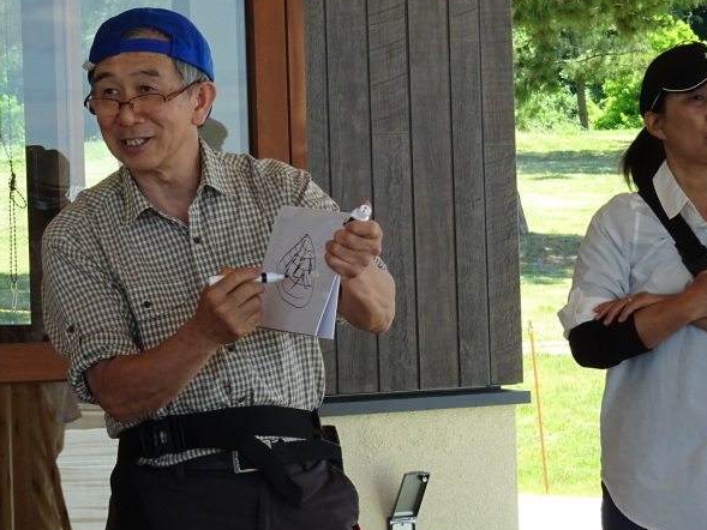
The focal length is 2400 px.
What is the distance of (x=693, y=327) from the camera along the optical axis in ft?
16.2

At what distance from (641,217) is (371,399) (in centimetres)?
243

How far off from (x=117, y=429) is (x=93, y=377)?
0.23m

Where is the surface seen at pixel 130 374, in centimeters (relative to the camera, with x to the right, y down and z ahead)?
(-36, 18, 383)

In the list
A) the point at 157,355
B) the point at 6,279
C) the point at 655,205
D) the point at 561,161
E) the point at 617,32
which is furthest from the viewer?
the point at 561,161

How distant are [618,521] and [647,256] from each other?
0.58 meters

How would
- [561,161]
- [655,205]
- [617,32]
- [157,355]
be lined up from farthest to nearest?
[561,161] > [617,32] > [655,205] > [157,355]

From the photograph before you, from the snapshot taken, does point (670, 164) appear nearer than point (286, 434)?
No

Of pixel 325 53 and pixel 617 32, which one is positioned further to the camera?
pixel 617 32

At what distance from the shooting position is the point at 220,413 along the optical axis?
4.01 meters

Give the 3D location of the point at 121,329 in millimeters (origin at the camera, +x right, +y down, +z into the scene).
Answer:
(-390, 108, 4040)

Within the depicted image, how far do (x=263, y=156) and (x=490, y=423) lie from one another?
1.28 metres

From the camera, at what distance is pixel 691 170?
517 centimetres

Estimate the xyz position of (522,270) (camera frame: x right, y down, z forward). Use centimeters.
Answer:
(208, 7, 2955)

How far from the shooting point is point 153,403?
3.85m

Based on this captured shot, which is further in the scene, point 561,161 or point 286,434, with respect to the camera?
point 561,161

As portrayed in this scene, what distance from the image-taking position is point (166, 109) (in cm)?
412

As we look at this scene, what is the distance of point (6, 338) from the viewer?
6482 mm

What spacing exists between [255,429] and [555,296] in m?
24.7

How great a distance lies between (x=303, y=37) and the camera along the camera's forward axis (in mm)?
7218

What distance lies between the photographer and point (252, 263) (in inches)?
166

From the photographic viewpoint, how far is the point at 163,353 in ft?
12.4

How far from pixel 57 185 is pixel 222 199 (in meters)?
2.52
